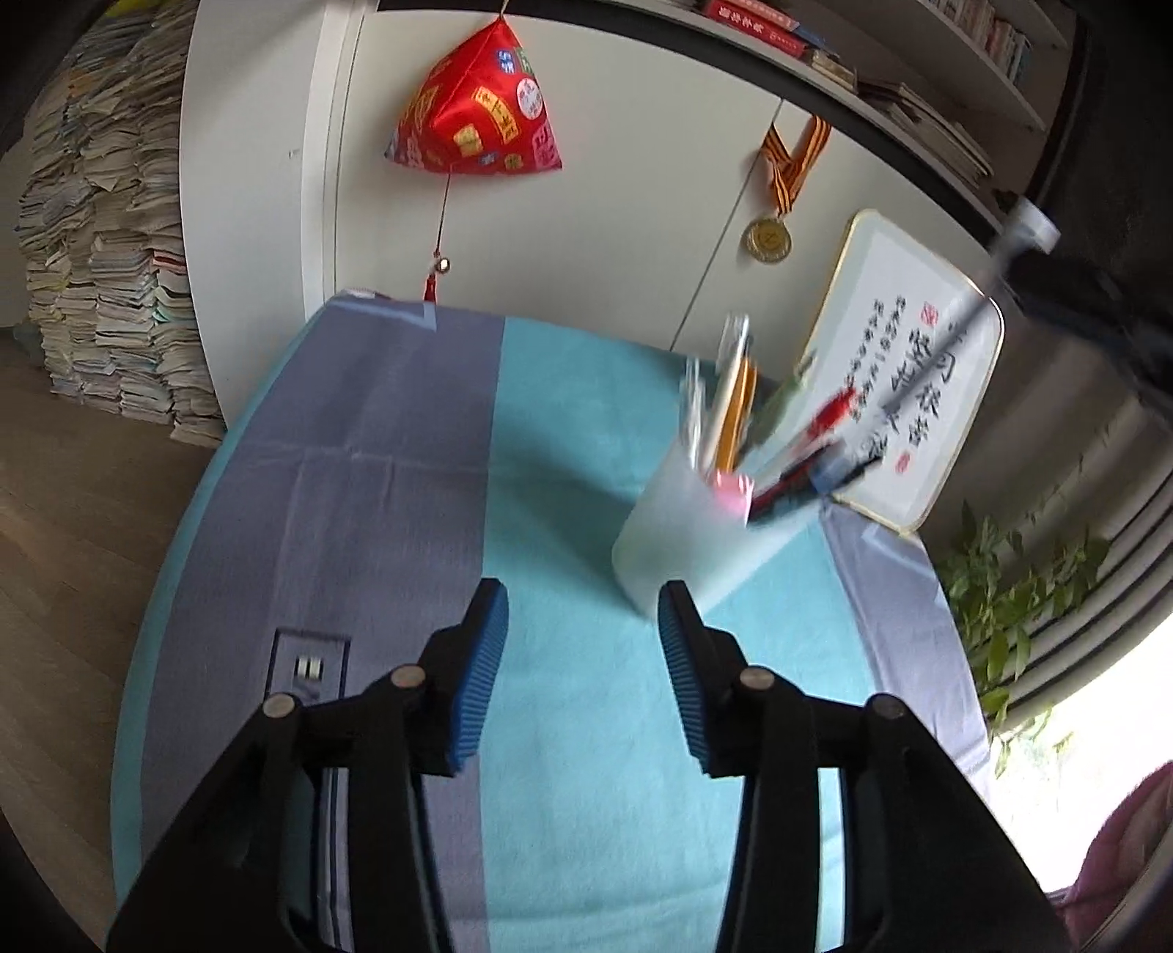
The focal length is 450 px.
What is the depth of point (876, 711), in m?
0.062
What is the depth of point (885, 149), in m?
0.395
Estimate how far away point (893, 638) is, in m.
0.267
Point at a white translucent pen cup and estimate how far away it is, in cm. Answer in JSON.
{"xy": [678, 531], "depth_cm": 19.6}
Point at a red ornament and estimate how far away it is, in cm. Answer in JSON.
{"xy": [478, 117], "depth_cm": 29.4}
